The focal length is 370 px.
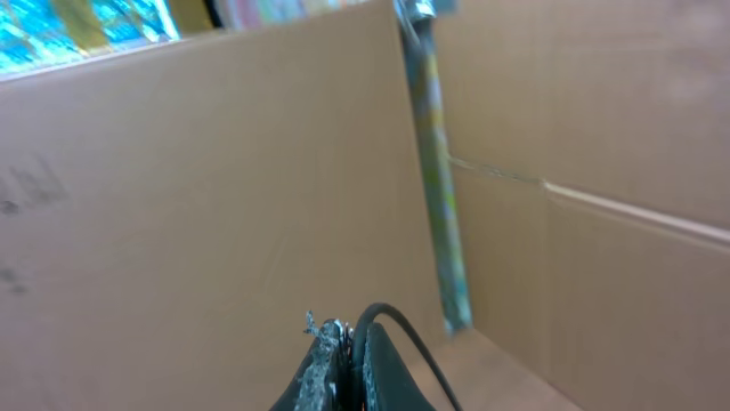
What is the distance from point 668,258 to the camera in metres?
0.423

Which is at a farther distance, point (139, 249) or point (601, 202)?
point (139, 249)

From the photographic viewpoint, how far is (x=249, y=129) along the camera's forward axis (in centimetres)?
53.8

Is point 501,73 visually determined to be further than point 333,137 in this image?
No

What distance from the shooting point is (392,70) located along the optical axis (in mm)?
613

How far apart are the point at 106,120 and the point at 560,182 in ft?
1.965

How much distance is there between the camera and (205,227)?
1.805ft

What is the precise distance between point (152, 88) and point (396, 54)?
0.366m

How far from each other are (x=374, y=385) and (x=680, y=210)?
0.470 meters

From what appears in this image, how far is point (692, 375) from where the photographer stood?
0.467m

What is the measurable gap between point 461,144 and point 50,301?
0.650 meters

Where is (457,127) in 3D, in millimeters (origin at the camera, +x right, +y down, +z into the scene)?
(162, -130, 628)

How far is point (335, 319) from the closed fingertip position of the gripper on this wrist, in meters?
0.636

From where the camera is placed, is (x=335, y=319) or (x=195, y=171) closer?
(x=195, y=171)

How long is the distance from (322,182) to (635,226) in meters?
0.434

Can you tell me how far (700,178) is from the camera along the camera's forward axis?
0.361 meters

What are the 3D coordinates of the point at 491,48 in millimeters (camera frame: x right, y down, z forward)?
(176, -212, 503)

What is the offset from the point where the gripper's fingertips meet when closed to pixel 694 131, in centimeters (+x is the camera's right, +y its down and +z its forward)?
(31.5, -10.3, 25.4)

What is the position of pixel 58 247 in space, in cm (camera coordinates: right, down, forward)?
(-39.6, 5.7, 47.8)

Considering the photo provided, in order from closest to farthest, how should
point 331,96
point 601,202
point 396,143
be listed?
point 601,202
point 331,96
point 396,143

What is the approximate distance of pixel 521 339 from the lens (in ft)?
2.417

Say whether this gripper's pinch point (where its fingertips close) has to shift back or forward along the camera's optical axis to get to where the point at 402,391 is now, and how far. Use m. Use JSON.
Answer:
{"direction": "back", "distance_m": 0.035}

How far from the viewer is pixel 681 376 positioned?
1.581ft

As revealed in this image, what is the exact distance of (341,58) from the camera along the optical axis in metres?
0.568

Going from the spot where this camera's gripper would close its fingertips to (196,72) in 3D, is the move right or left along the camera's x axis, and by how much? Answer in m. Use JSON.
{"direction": "left", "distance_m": 0.221}

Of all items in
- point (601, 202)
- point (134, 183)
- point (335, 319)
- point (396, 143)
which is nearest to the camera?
point (601, 202)

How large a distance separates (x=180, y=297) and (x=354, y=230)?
297 millimetres
